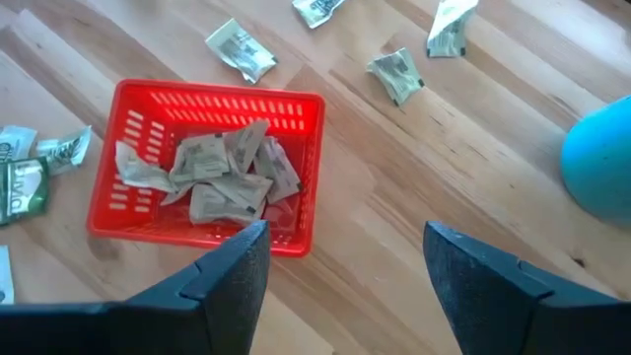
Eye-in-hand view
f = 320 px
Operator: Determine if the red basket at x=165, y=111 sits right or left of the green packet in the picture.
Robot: right
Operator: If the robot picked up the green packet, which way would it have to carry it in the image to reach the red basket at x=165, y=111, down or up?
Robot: up
